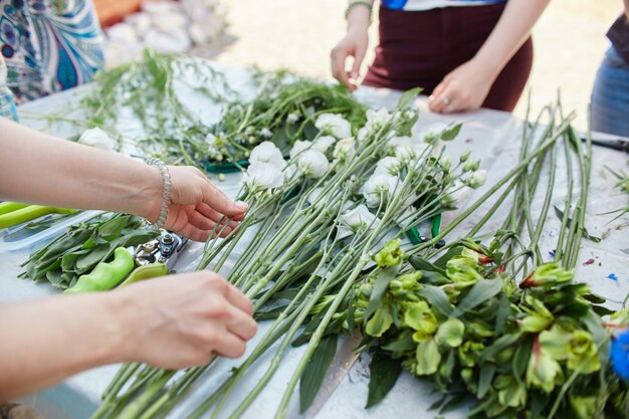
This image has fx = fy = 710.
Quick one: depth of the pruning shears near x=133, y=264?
30.8 in

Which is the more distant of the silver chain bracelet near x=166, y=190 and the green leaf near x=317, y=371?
the silver chain bracelet

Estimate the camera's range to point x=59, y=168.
29.2 in

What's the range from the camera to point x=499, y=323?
24.7 in

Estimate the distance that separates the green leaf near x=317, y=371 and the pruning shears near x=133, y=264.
9.6 in

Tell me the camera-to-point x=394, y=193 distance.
31.7 in

